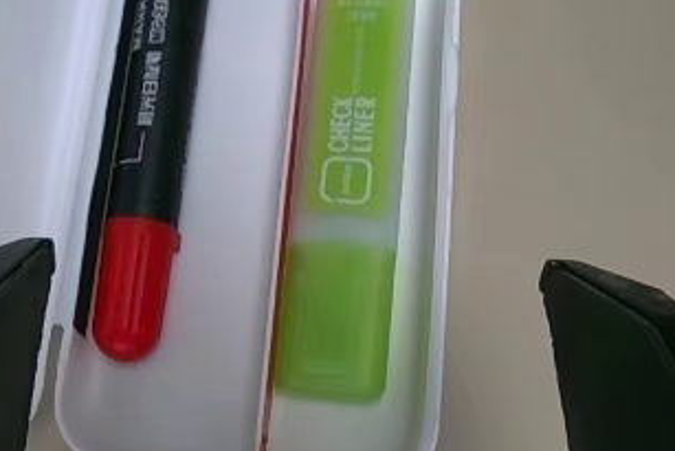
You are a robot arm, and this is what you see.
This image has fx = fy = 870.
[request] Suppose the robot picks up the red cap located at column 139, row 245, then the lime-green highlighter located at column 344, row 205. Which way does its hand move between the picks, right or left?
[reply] Right
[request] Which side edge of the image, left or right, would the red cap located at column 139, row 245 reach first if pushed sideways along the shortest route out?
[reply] Left
